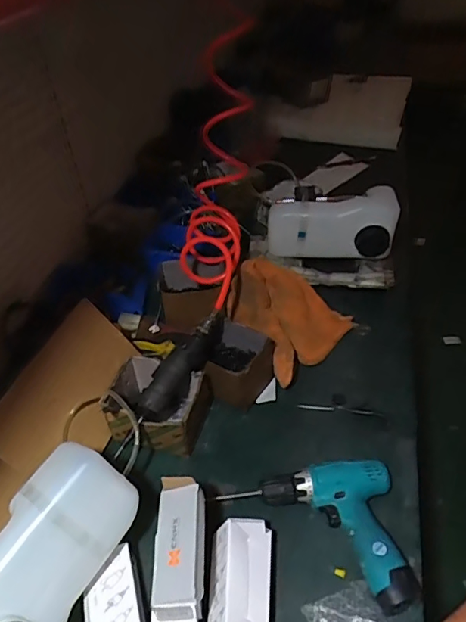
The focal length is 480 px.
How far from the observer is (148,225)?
1182 mm

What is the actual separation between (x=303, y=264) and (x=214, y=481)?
0.492 meters

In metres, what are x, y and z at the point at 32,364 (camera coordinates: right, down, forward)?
(-0.314, 0.084, 0.759)

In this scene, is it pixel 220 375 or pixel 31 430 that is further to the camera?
pixel 220 375

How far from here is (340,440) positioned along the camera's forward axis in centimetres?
78.4

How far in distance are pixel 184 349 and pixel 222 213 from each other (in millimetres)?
335

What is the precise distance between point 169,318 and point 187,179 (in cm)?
44.9

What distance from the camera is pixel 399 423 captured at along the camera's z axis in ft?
2.592

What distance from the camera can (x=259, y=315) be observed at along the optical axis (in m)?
0.919

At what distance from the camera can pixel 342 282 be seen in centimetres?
98.6

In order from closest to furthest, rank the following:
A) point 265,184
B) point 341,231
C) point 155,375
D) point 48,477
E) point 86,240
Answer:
point 48,477
point 155,375
point 341,231
point 86,240
point 265,184

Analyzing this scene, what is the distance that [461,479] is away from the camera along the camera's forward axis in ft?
4.802

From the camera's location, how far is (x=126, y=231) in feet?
3.718

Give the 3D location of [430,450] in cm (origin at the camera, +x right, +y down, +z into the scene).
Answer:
(62.9, 44.6, 154.3)

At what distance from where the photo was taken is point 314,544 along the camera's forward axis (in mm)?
659

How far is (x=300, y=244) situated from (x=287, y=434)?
39.8cm

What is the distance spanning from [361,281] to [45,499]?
694 millimetres

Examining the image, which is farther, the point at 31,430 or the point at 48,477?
the point at 31,430

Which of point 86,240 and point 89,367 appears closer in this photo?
point 89,367

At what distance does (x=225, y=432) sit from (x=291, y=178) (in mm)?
642

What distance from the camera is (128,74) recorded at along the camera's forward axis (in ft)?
3.788

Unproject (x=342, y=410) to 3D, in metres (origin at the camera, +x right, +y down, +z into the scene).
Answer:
(0.185, 0.168, 0.817)

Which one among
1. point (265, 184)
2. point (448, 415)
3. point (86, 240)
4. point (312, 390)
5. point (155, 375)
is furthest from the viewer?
point (448, 415)
